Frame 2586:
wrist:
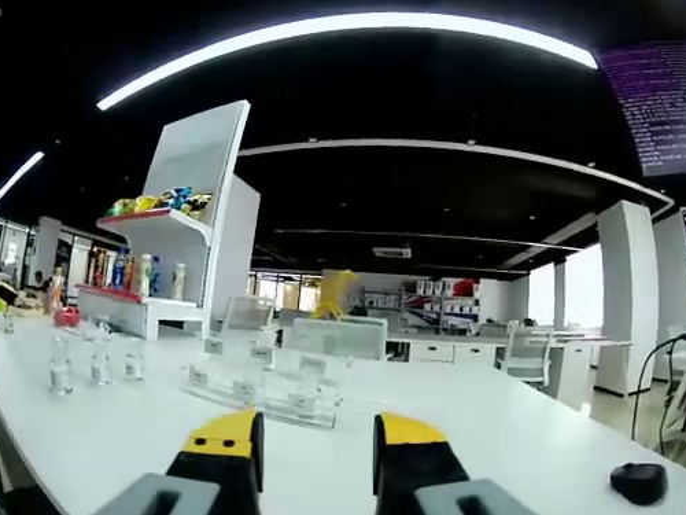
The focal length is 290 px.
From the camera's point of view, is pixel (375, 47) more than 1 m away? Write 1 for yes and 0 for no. 1
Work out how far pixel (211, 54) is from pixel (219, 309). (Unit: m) 2.74 m.
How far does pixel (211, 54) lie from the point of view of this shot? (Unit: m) 1.49 m.
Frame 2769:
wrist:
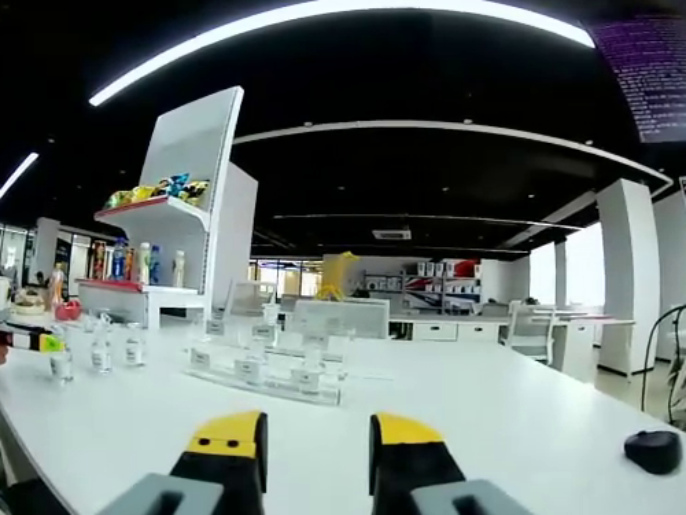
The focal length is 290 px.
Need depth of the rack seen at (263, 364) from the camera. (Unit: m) 0.48 m.
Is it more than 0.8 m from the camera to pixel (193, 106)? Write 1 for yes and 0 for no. 1
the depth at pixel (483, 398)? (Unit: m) 0.45 m.
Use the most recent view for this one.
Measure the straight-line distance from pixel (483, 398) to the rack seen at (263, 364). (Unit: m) 0.42 m.
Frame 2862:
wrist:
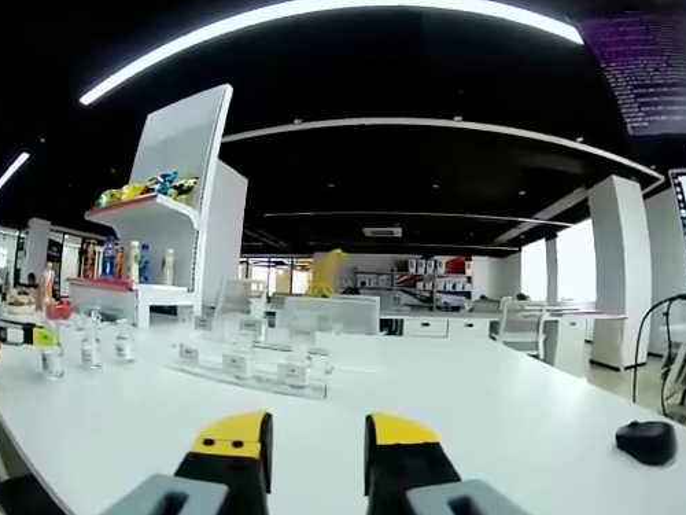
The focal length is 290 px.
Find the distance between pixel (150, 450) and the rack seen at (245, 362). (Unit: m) 0.28 m.
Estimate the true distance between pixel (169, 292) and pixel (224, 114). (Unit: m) 1.02 m.
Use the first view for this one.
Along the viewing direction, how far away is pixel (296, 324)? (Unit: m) 1.36 m.
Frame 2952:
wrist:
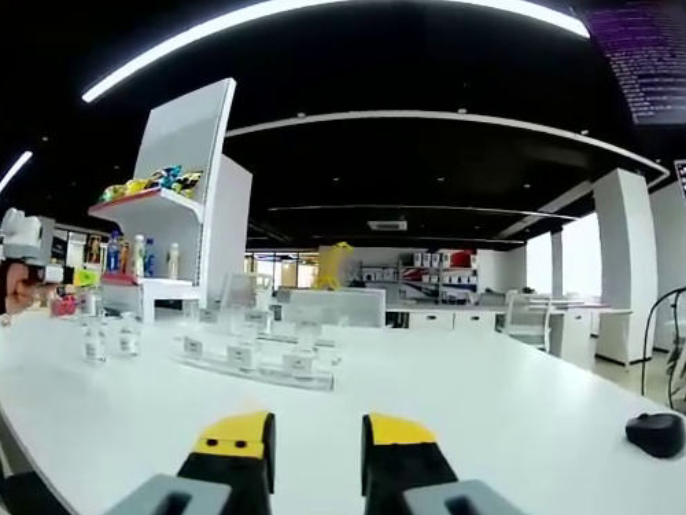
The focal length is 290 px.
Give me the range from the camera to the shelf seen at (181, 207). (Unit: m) 1.14 m.
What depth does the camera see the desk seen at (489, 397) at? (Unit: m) 0.38 m.
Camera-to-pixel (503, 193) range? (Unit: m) 4.56 m.
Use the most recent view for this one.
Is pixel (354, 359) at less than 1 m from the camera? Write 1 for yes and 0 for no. 1
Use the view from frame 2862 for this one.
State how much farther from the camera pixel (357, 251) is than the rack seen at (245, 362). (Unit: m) 5.47 m.
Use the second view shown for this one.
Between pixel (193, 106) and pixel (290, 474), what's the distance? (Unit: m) 1.94 m.
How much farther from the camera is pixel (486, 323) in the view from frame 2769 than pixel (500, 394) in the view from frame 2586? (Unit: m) 1.67 m.
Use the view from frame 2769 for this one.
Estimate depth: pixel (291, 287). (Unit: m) 5.54 m.
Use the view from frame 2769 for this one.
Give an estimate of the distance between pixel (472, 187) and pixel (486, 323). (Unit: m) 2.66 m.
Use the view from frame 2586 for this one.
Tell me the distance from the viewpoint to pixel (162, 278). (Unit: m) 1.28 m.
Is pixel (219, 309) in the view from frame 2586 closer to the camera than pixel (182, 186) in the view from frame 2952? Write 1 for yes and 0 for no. 0
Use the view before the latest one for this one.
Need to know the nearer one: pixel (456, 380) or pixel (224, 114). Pixel (456, 380).
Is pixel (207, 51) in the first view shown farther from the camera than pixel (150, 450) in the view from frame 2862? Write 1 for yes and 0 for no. 1
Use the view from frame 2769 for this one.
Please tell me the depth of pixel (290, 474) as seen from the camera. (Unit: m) 0.22 m.
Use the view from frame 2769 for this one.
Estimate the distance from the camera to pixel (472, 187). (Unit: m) 4.21 m.
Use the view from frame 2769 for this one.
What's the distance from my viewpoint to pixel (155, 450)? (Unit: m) 0.21 m.
